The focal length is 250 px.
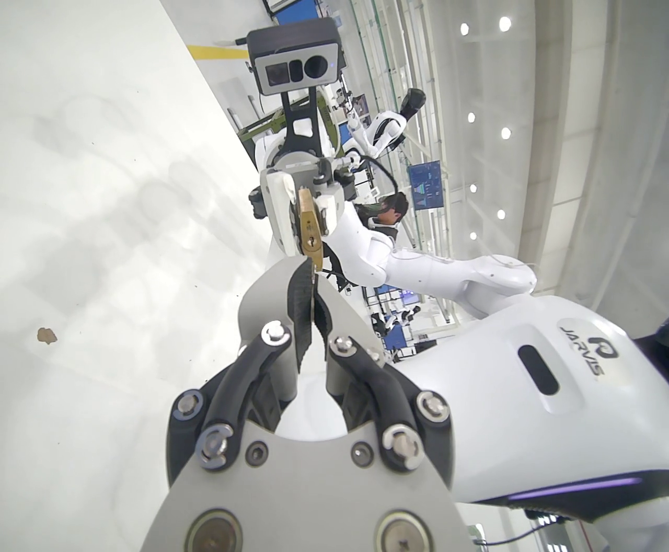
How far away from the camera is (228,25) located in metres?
2.465

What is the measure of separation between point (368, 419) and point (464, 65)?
593.3cm

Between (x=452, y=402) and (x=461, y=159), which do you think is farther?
(x=461, y=159)

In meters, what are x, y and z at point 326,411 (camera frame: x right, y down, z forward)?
(0.017, 0.213, 0.398)

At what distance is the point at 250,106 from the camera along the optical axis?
8.065 ft

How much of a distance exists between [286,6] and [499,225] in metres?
5.751

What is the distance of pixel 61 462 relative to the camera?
157 mm

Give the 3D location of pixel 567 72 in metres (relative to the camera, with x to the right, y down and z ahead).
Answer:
(2.923, -2.393, 2.536)

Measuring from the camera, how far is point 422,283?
52.9 cm

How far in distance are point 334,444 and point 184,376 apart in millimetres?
285

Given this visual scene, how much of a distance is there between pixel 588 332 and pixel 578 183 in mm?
4755

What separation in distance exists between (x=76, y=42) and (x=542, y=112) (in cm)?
501.9

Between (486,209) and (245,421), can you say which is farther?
(486,209)

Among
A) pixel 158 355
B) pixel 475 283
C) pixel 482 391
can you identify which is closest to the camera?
pixel 158 355

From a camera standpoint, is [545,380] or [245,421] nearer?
[245,421]

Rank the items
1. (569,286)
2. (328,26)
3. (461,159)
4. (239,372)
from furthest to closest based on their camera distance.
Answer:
(461,159) → (569,286) → (328,26) → (239,372)

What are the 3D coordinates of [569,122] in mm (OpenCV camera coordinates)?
(3166, -1958, 2818)

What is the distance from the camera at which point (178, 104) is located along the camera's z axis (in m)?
0.405

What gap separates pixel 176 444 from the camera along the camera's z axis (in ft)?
0.212

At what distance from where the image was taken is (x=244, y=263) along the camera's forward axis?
1.567 ft

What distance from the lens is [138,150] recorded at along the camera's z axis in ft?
0.999

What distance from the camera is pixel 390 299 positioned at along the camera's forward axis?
5891mm

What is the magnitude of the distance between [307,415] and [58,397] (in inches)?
12.58
